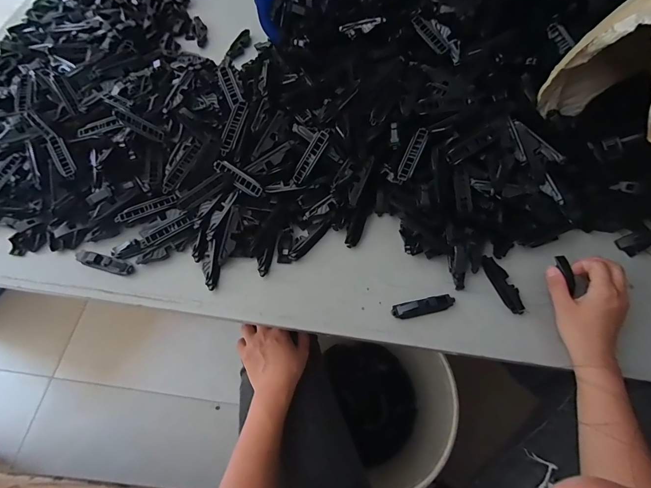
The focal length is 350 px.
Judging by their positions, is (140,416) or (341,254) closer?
(341,254)

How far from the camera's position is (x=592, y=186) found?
481mm

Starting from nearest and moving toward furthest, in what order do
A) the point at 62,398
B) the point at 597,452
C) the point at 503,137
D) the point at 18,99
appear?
the point at 597,452
the point at 503,137
the point at 18,99
the point at 62,398

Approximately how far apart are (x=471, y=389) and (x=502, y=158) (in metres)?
0.375

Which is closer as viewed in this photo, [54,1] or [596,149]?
[596,149]

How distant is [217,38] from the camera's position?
67.5cm

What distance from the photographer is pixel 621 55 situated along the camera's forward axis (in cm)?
43.6

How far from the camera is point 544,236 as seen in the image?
0.478m

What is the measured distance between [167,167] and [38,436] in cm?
84.9

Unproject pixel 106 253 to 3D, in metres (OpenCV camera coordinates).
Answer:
(-0.292, 0.013, 0.476)

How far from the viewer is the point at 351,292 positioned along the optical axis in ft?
1.489

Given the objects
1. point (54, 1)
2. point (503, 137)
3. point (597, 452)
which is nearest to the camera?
point (597, 452)

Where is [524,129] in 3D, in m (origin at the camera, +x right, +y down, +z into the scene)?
(0.264, -0.151, 0.453)

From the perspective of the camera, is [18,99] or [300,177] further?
[18,99]

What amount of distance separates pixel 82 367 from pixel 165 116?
79.9 centimetres

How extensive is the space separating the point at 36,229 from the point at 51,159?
0.322 ft

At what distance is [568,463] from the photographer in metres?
0.400

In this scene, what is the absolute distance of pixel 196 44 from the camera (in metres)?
0.660

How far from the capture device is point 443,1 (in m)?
0.518

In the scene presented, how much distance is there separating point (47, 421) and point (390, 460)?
2.734ft

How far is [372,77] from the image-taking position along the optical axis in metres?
0.483

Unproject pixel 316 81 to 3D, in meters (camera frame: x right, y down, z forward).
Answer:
(-0.011, -0.228, 0.486)

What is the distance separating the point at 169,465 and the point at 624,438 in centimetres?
105.2
